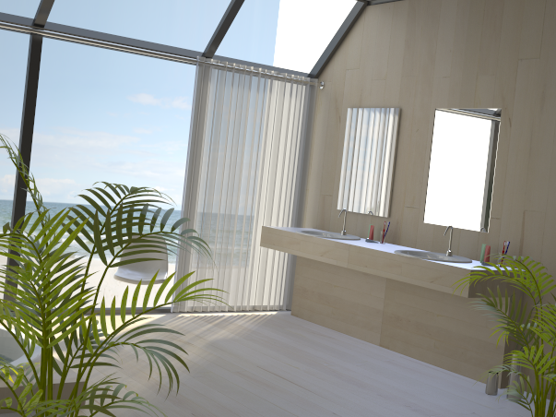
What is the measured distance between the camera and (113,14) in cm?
1643

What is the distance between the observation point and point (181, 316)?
6.69m

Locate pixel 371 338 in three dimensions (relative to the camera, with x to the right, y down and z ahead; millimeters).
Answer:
(724, 1004, 6329)

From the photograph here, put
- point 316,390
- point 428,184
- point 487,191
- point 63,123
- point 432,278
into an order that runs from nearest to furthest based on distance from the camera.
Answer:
1. point 316,390
2. point 432,278
3. point 487,191
4. point 428,184
5. point 63,123

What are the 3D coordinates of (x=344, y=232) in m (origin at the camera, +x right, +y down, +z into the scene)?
(0.54, 0.19, 6.65)

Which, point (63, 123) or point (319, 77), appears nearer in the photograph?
point (319, 77)

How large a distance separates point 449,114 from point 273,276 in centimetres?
223

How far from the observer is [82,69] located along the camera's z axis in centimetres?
1632

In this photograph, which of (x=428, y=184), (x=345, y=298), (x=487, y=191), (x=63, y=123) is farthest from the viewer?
(x=63, y=123)

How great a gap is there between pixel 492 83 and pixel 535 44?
1.38 feet

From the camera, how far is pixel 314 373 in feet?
17.1

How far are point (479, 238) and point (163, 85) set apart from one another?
12.1 metres

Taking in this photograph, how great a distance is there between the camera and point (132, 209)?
265 cm

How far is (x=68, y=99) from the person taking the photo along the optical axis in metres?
16.3

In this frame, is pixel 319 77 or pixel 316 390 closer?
pixel 316 390

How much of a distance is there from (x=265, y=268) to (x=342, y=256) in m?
1.24

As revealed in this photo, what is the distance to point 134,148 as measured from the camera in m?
16.8

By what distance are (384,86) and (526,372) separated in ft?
8.44

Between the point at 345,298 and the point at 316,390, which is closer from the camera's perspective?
the point at 316,390

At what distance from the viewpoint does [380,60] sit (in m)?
6.64

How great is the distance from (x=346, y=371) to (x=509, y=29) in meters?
2.57

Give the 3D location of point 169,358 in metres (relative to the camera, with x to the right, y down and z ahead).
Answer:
(-0.69, 0.95, 5.27)

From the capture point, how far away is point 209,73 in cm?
665
